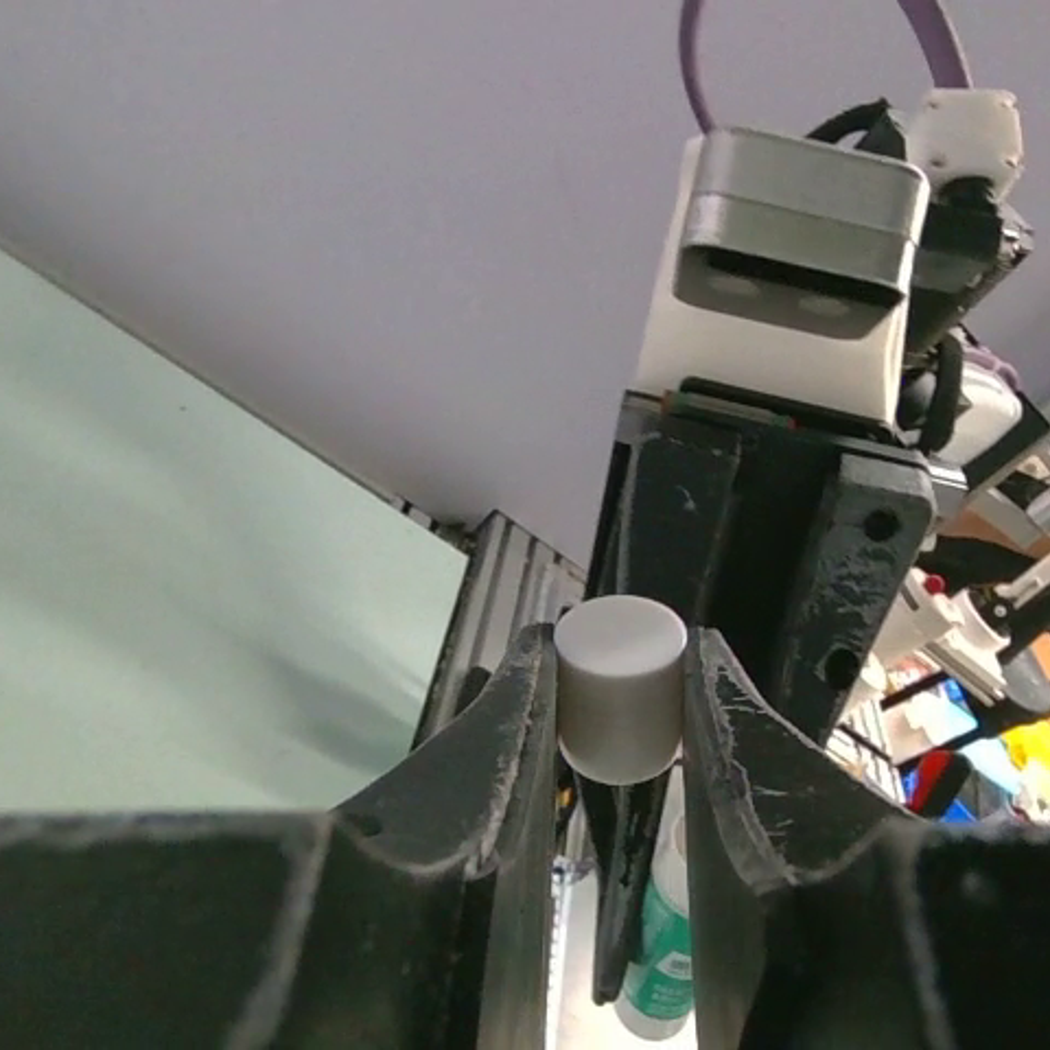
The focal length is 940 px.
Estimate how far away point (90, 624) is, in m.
0.551
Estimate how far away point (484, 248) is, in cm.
77.5
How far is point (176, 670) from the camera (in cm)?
57.0
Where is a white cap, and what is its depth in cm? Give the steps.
Pixel: (617, 633)
Edges: (621, 596), (621, 784)
Span in pixels = 784 - 596 = 188 px
Actual span ≈ 2.7 cm
Distance from the camera = focal length × actual span / span in pixels = 940 × 2.7 / 188 = 13.5 cm
